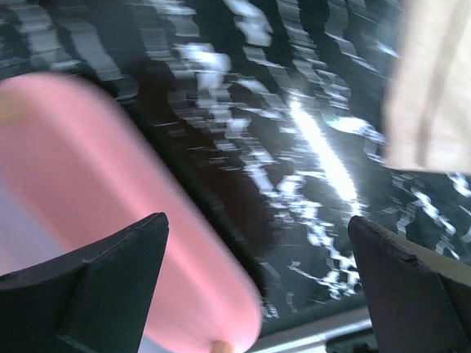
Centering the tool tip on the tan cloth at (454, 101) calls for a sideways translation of 15.4 cm right.
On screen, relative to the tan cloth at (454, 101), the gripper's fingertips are lower.
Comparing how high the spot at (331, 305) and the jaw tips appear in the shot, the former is lower.
